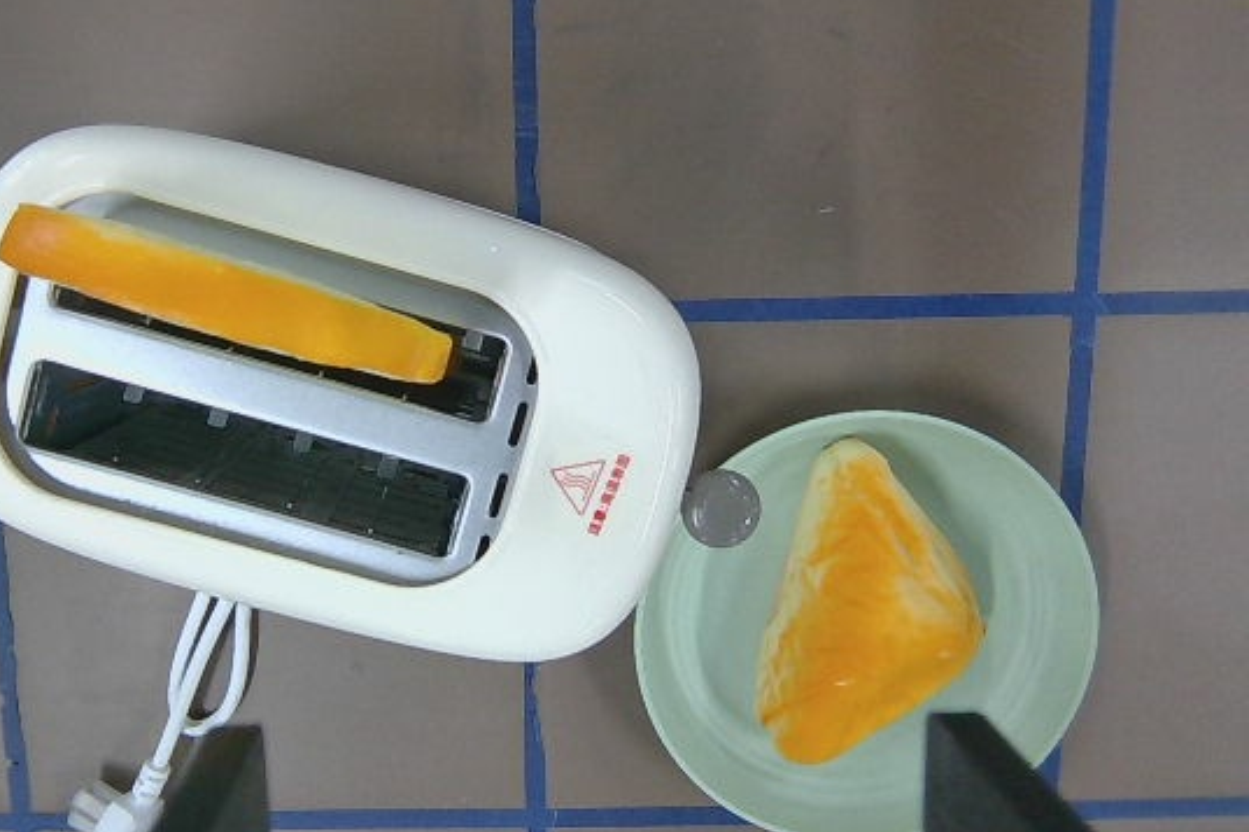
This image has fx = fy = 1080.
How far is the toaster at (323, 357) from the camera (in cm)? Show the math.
Physical size ≈ 13.0 cm
Edge pixels: (259, 606), (370, 177)
Size in pixels = √((370 − 259)² + (606 − 177)²) = 443 px
Depth = focal length × physical size ÷ size in pixels = 1080 × 13.0 ÷ 443 = 31.7 cm
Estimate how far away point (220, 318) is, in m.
0.23
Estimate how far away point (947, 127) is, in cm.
45.3
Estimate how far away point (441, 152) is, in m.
0.46
